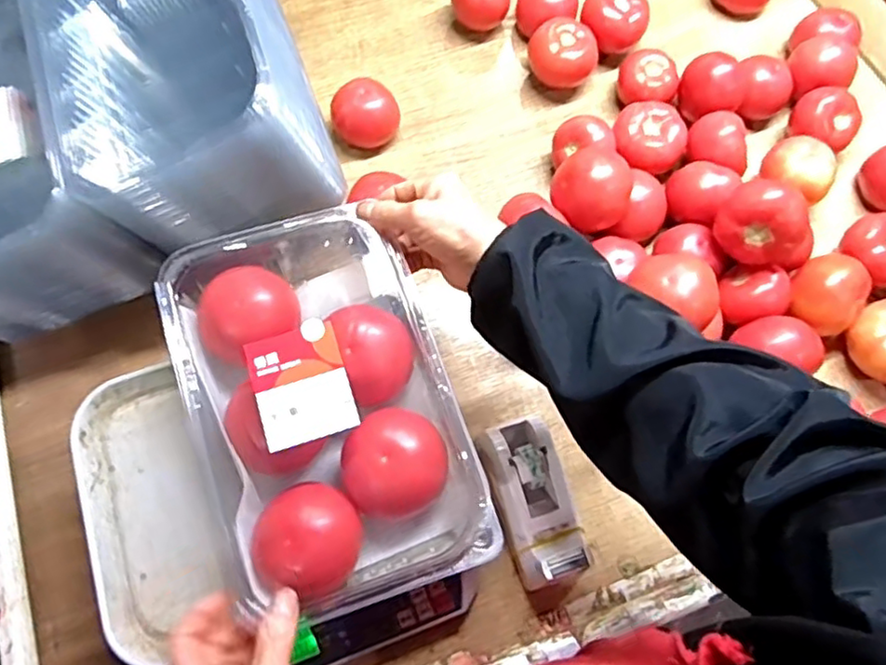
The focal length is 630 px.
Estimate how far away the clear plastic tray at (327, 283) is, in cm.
46.3
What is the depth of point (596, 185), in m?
0.583
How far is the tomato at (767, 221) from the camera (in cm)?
58.7
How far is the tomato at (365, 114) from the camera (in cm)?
69.0
